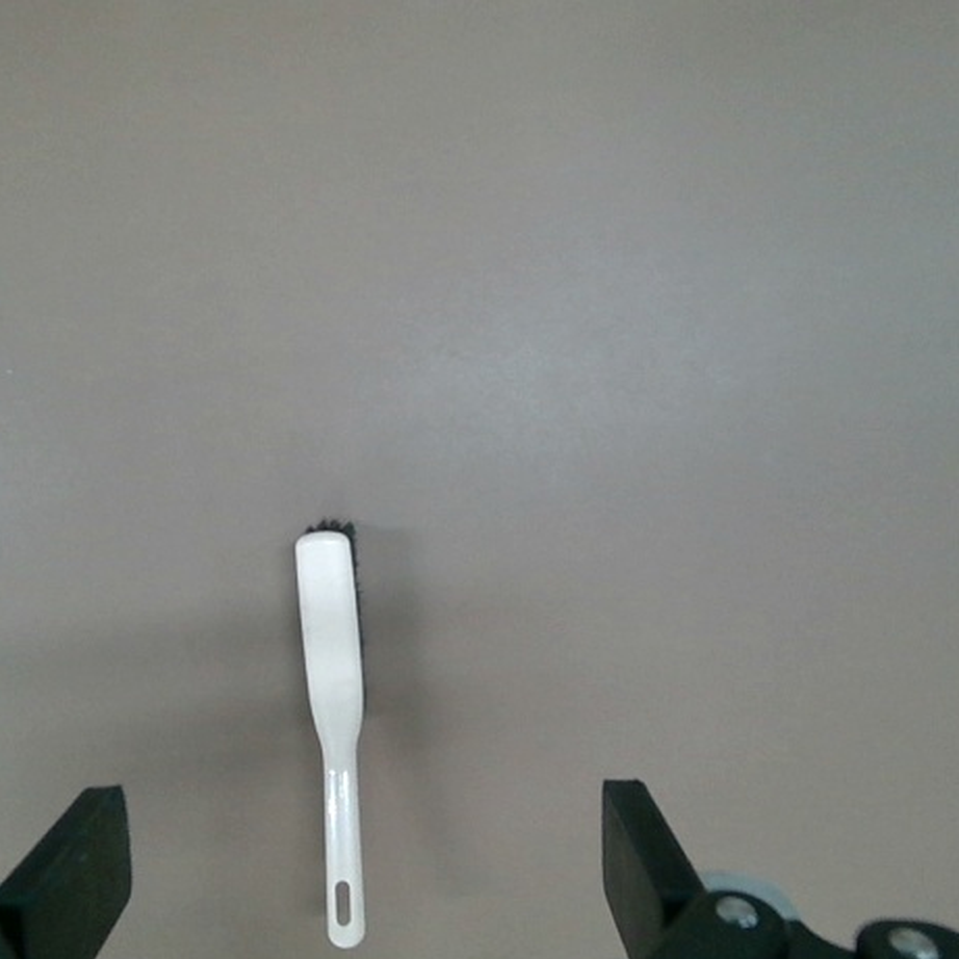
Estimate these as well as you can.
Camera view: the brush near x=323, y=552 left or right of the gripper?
left
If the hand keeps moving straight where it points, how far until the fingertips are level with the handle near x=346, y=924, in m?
0.349
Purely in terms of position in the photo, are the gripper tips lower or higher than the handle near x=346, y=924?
higher
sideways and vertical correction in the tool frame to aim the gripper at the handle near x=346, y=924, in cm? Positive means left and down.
[+3.5, +26.8]
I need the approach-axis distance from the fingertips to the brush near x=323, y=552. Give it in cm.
39.2
